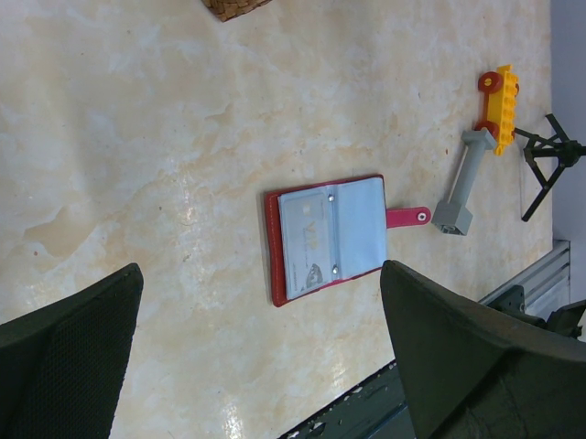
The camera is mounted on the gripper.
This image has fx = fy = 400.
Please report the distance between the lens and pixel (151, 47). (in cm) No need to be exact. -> Roughly 27 cm
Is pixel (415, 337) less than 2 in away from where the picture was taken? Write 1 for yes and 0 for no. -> 0
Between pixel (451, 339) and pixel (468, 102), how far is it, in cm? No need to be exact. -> Roughly 52 cm
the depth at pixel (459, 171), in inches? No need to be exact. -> Roughly 21 in
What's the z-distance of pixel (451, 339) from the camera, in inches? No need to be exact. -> Roughly 4 in
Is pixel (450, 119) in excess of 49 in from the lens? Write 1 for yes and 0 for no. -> 0
